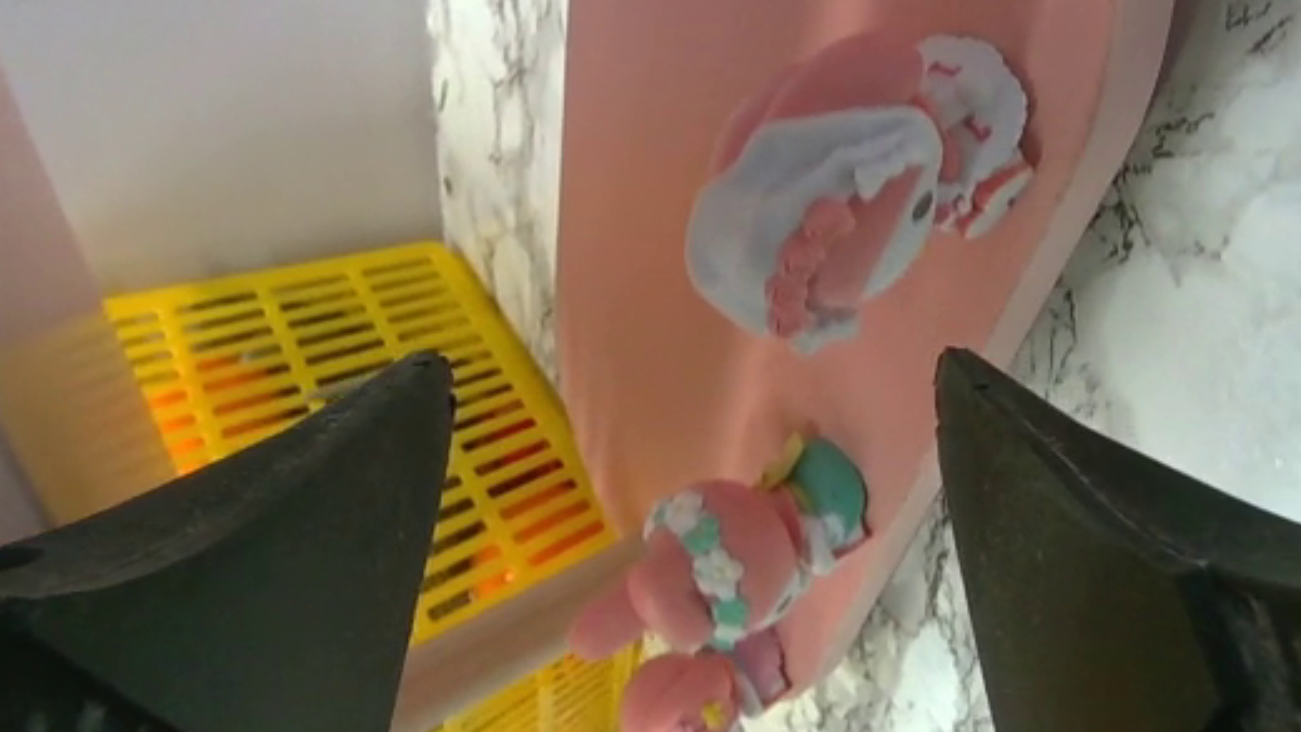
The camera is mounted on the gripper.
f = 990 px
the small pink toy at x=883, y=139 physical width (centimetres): 3.7
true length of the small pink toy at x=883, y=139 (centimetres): 6.6
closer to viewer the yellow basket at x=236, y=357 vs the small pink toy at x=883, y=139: small pink toy
